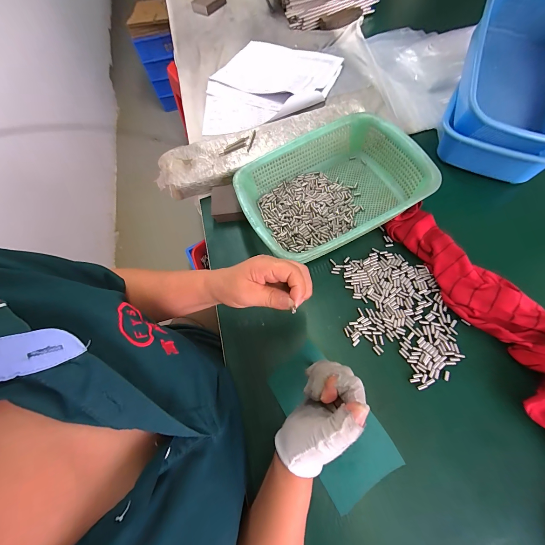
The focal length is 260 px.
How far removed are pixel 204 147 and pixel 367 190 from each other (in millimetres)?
341

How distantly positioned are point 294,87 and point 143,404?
744mm

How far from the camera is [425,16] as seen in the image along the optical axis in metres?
1.242

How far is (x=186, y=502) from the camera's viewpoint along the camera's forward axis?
190 millimetres

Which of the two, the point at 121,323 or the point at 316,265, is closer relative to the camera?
the point at 121,323

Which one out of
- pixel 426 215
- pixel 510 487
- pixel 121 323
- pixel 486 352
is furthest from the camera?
pixel 426 215

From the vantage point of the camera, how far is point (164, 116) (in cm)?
178.7

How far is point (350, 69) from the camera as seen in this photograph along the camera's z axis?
0.662m

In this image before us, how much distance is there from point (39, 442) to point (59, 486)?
0.026m

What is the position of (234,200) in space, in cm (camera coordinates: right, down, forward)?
(-7.3, -13.6, 49.0)

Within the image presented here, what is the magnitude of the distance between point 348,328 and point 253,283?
0.183 metres

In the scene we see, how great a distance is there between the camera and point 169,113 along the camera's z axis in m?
1.756

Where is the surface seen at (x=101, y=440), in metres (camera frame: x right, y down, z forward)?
(-0.113, 0.112, 0.172)

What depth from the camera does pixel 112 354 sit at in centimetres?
20.6

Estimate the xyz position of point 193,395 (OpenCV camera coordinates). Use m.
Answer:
(-0.073, 0.114, 0.241)

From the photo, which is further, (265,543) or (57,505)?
(265,543)

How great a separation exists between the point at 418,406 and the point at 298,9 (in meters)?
1.057

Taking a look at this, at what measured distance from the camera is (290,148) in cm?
47.2

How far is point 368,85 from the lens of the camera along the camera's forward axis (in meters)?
0.633

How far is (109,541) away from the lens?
139 millimetres

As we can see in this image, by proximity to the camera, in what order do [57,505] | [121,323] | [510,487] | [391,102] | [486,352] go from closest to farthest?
1. [57,505]
2. [121,323]
3. [510,487]
4. [486,352]
5. [391,102]

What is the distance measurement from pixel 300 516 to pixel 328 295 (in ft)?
0.899

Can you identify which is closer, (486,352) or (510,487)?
(510,487)
